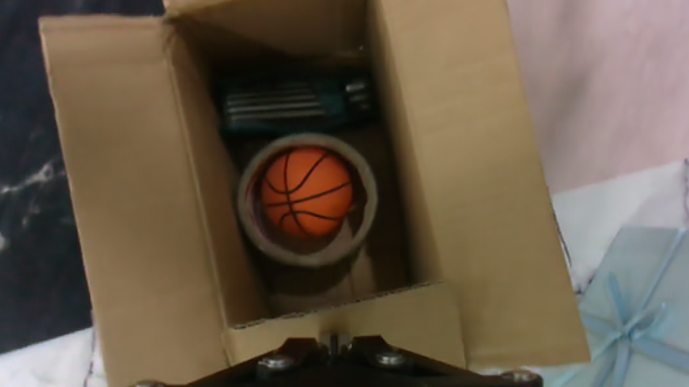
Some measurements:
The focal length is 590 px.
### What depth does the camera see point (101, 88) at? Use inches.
10.7 in

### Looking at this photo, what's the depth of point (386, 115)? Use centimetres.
37.2 cm

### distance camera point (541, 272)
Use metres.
0.261 m

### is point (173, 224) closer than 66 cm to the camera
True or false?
true

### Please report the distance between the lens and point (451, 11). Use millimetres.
274 mm

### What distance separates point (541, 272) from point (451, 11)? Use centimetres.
12.6 cm

